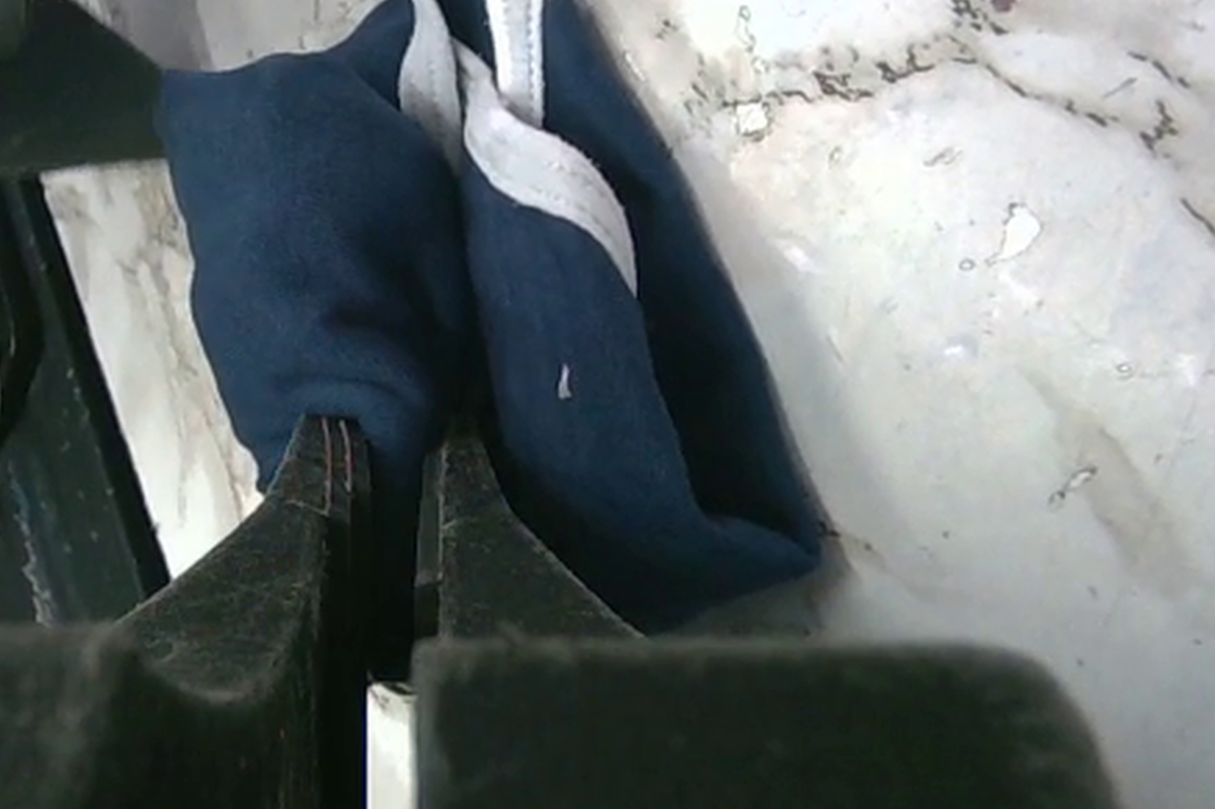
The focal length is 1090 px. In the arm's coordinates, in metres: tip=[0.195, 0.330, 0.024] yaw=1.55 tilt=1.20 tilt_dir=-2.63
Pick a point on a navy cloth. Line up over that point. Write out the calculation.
Navy cloth: pixel (368, 284)
Where the gripper would land: (499, 437)
Offset right in the picture ≈ 0.011 m, ignoring height (the point only appears left of the landing spot because of the viewpoint)
Offset up in the picture ≈ 0.020 m
Picture right, in the arm's axes = (cos(yaw), sin(yaw)) = (cos(1.55), sin(1.55)) = (0.021, 1.000)
Picture up, in the arm's axes = (-sin(yaw), cos(yaw)) = (-1.000, 0.021)
Move = offset right × picture right + offset up × picture up = 0.011 × (0.021, 1.000) + 0.020 × (-1.000, 0.021) = (-0.020, 0.011) m
New position = tip + move = (0.195, 0.330) + (-0.020, 0.011) = (0.175, 0.341) m
Length of the move = √((-0.020)² + 0.011²) = 0.023 m
Already lined up (within 0.02 m)? 0.023 ≥ 0.02, so no
